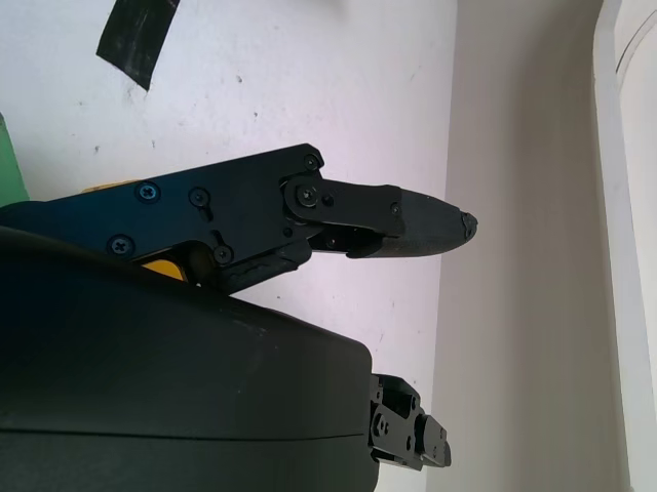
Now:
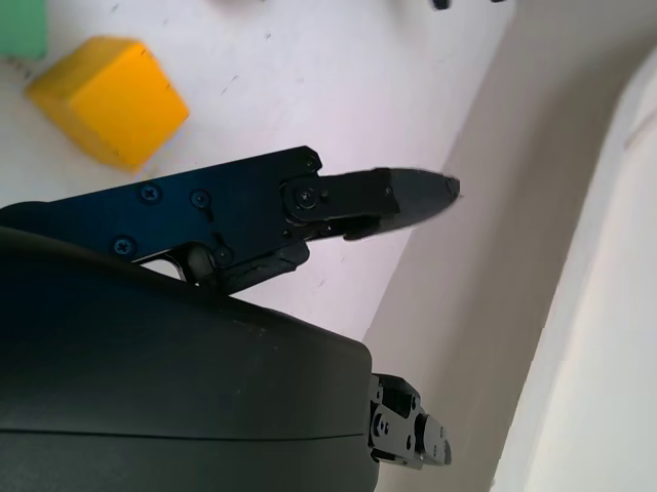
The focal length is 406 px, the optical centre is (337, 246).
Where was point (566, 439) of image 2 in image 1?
out of view
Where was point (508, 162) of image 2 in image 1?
[504, 149]
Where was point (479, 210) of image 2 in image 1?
[495, 205]
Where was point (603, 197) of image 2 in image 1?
[617, 151]
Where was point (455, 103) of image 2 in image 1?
[436, 111]
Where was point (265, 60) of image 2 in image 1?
[261, 142]
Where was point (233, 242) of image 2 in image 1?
on the gripper
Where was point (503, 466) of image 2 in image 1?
[637, 471]
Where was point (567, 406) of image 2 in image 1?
out of view
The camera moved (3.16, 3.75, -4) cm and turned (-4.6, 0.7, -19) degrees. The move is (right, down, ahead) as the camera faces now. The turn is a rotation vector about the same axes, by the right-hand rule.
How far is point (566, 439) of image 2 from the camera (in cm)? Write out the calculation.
Match in image 1: out of view, so can't triangulate
Depth: about 68.5 cm
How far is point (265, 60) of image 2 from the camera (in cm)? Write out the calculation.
Match in image 1: (261, 142)
Lens distortion: small
With the camera's turn undone = (261, 142) rotated by (4.6, -0.7, 19) degrees = (298, 86)
Disparity in x = 298 - 265 = 33 px
Pixels from centre = 298 - 337 = -39 px
Depth = (focal length * move right - pixels from centre * move ahead) / disparity = (406 * 3.16 - (-39) * (-4)) / 33 = (1282.96 - 156) / 33 = 1126.96 / 33 = 34.2 cm
